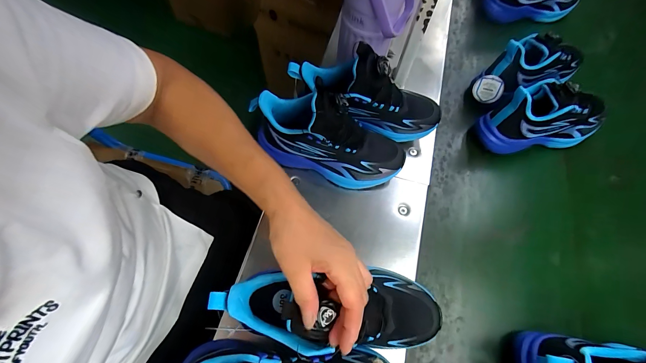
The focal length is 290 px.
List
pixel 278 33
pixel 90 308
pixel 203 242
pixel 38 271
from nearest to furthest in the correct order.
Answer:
pixel 38 271, pixel 90 308, pixel 203 242, pixel 278 33

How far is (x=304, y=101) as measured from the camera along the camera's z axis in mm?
408

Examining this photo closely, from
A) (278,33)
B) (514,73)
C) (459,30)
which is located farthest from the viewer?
(278,33)

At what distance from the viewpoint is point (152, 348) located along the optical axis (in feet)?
1.117

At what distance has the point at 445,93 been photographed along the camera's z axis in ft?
1.864

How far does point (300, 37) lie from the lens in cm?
103.9

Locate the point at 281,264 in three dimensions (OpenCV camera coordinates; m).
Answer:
(-0.036, 0.072, 0.249)

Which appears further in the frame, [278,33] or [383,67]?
[278,33]

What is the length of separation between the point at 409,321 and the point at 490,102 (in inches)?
16.93

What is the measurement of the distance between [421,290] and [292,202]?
0.208m

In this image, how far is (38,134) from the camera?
0.171 m

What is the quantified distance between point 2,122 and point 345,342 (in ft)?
0.892

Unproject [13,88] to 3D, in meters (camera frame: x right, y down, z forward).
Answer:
(-0.174, -0.052, 0.161)

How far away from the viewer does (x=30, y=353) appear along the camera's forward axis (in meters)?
0.188

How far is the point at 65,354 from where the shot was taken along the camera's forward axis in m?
0.205

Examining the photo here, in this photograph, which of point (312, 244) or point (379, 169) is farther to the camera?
point (379, 169)

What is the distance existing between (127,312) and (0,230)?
0.671ft

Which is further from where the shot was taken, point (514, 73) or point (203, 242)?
point (514, 73)

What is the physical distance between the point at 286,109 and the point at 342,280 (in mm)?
270

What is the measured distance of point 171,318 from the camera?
361 millimetres

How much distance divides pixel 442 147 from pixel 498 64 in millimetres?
170

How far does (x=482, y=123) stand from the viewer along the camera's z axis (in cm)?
50.3

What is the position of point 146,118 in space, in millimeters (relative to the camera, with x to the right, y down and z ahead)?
(-184, -66, 299)
